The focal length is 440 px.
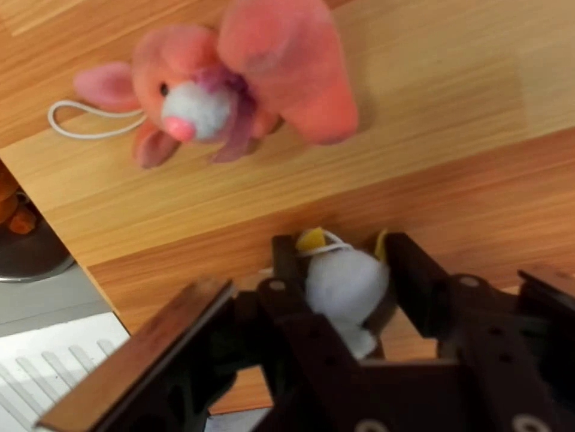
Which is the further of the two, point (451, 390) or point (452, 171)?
point (452, 171)

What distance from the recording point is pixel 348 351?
90 mm

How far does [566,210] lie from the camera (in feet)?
0.521

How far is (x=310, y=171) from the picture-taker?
0.161m

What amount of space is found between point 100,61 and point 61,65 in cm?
1.4

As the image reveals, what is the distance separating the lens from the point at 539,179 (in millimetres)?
154

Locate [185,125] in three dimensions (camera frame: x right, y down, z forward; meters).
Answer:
(-0.027, -0.024, 0.115)

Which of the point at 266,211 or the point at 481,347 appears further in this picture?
the point at 266,211

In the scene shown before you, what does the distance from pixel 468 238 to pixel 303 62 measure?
98mm

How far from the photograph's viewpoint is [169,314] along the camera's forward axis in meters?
0.109

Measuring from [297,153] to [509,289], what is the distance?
101 mm

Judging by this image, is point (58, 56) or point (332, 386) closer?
point (332, 386)

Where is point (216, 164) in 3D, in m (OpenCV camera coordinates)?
(-0.027, -0.019, 0.163)

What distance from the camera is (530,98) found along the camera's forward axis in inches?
5.55

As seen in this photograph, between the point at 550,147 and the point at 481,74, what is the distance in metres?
0.035

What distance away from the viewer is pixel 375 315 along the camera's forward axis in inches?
6.08

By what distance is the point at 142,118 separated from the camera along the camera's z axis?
0.153 m

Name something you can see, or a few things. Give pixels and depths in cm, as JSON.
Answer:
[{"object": "pink toy", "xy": [286, 66], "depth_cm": 10.8}]
